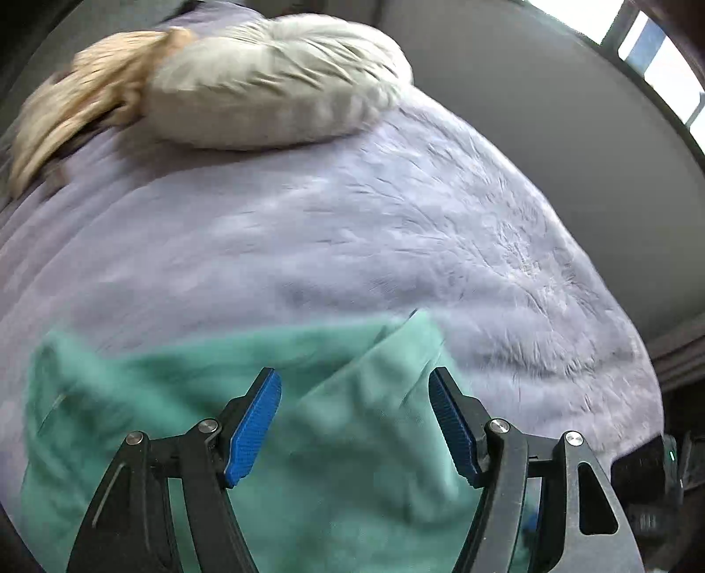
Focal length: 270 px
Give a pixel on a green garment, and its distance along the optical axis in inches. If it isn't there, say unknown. (131, 396), 4.7 inches
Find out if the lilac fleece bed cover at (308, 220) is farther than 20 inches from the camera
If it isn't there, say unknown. no
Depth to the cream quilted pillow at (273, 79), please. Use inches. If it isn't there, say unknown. 7.2 inches
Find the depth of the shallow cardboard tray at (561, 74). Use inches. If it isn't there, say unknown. unknown
